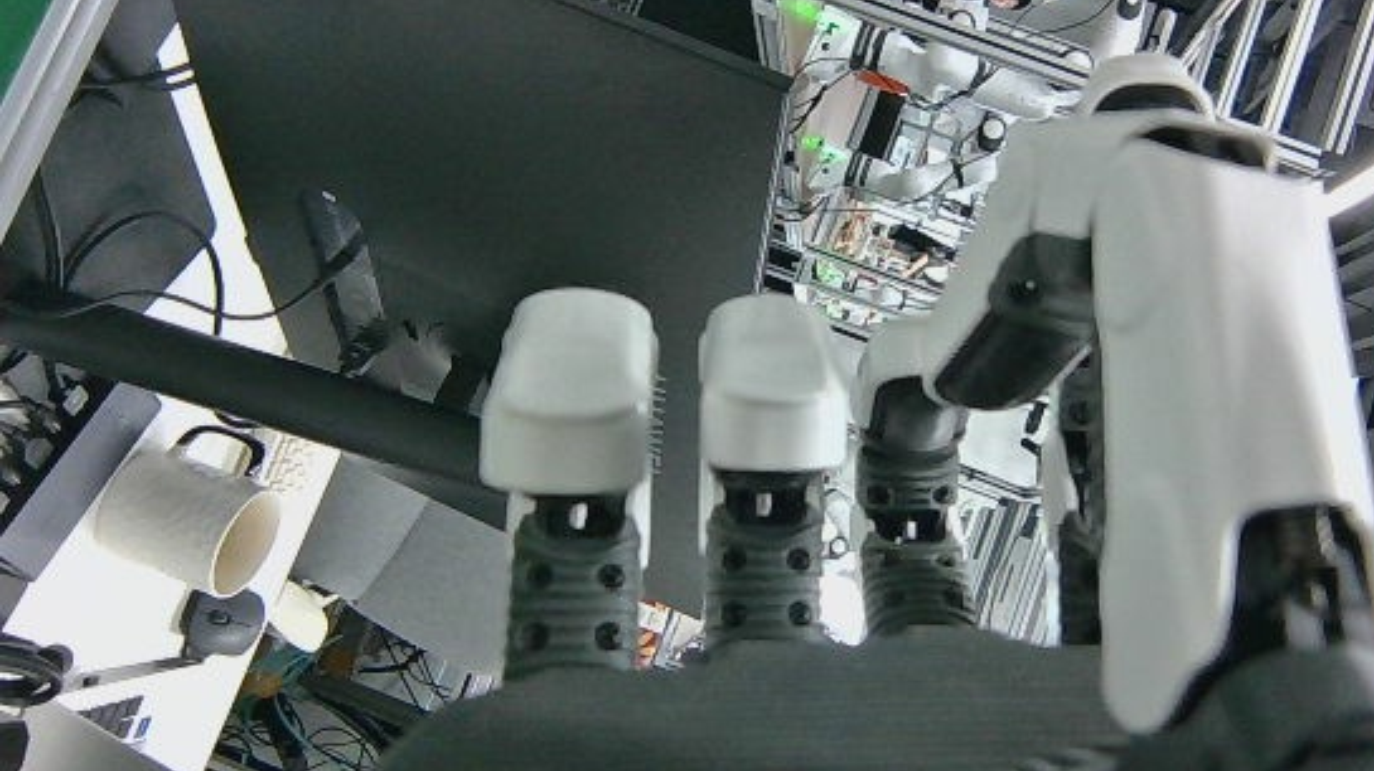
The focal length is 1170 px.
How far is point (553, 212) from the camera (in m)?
0.58
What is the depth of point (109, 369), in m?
0.65
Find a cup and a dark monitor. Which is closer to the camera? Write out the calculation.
Cup: pixel (192, 520), depth ≈ 81.7 cm
Dark monitor: pixel (518, 137), depth ≈ 54.8 cm
Comparison: 54.8 < 81.7
Closer to the camera: dark monitor
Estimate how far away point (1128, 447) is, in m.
0.11
